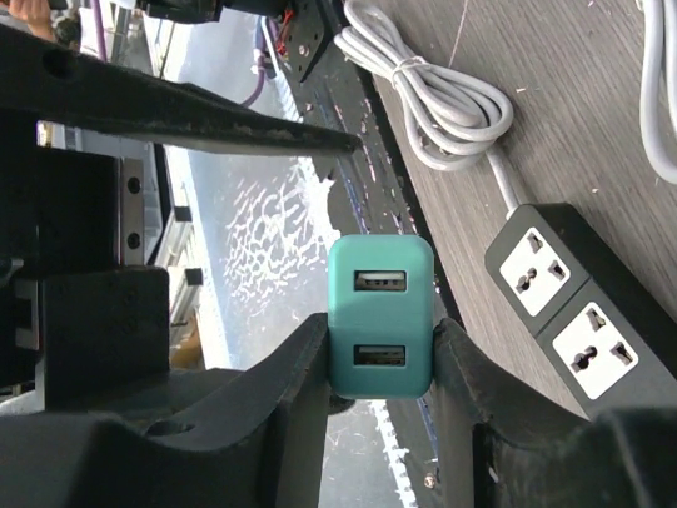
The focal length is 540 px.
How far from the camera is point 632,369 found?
219 mm

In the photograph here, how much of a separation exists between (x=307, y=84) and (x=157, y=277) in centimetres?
37.7

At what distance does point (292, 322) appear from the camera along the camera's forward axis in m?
0.586

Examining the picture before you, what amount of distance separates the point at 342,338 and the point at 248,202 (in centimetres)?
57.5

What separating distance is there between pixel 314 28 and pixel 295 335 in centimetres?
44.0

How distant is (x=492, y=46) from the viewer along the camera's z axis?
323 mm

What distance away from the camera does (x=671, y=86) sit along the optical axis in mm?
198

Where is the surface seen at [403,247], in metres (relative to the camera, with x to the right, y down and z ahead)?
(0.016, -0.002, 0.127)

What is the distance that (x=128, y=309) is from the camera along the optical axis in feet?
0.623

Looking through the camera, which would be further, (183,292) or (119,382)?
(183,292)

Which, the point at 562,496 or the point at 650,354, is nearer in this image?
the point at 562,496

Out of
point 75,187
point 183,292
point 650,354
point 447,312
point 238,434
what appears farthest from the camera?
point 183,292

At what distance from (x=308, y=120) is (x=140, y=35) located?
2.818ft

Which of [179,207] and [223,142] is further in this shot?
[179,207]

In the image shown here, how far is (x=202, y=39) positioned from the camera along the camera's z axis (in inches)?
33.27

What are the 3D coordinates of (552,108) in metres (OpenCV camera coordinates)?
(0.117, -0.080, 0.286)

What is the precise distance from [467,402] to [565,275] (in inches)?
7.49

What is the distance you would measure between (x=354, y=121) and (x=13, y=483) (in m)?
0.453

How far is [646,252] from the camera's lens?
0.793 feet

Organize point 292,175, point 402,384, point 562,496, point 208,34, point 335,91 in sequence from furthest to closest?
point 208,34
point 292,175
point 335,91
point 402,384
point 562,496

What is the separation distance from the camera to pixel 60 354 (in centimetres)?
17.0

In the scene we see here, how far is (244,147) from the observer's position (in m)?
0.157

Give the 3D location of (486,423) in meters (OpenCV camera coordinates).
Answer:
(0.020, 0.023, 0.073)
